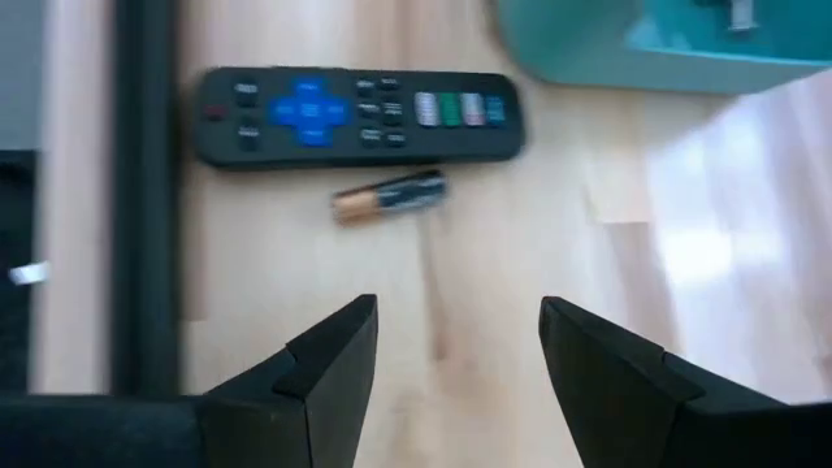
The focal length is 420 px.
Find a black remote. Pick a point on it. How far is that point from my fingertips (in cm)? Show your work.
Where the fingertips would meet: at (459, 312), depth ≈ 11.0 cm
Black remote: at (284, 116), depth ≈ 16.0 cm
Forward = object depth − fingertip depth = 16.0 − 11.0 = 5.0 cm
Right of the fingertips ≈ -6.2 cm
Down from the fingertips ≈ -6.6 cm
Distance = √(forward² + right² + down²) = √(5.0² + (-6.2)² + (-6.6)²) = 10.3 cm
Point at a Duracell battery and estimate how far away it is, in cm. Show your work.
Pixel: (411, 193)
Edges: (333, 211), (447, 183)
Span in the image = √((447 − 333)² + (211 − 183)²) = 117 px
Actual span ≈ 5.0 cm
Distance = focal length × actual span ÷ span in the image = 420 × 5.0 ÷ 117 = 17.9 cm
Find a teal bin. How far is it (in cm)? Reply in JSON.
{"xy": [616, 40], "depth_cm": 17.0}
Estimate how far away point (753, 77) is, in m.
0.221
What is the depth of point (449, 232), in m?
0.191
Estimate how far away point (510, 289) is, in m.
0.194
